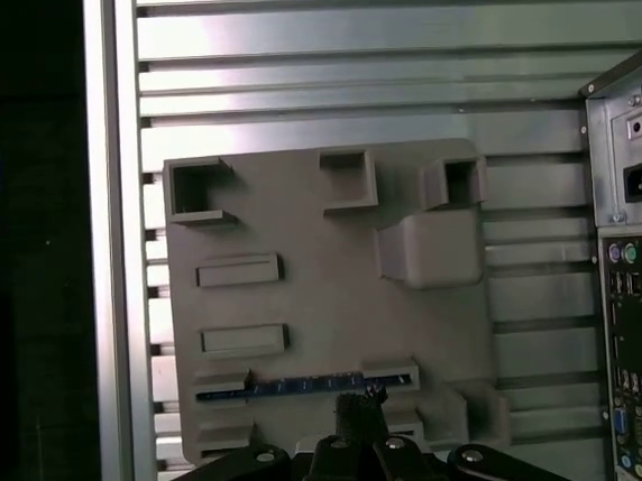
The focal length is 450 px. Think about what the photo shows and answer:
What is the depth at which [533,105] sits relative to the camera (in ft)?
1.04

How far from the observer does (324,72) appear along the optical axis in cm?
31.5

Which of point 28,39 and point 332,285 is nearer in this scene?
point 332,285

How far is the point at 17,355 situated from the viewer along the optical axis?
3.623 feet

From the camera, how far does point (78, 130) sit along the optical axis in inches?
44.19

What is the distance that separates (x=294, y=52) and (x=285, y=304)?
17.8 centimetres

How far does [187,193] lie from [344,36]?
157 millimetres

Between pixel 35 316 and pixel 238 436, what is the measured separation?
1.06m

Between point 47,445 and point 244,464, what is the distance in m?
1.27

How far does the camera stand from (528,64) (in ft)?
1.04

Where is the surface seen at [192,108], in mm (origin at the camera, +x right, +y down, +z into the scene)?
(-90, -93, 314)

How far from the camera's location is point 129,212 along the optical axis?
311 mm

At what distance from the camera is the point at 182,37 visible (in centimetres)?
31.6

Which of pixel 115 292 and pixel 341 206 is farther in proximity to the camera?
pixel 115 292

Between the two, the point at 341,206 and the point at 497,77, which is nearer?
the point at 341,206

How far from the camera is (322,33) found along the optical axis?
1.036 feet

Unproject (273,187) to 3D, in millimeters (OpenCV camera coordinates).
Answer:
(-32, -36, 305)

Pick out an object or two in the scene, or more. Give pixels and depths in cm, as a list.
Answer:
- grey holder (310,222): 30.5 cm
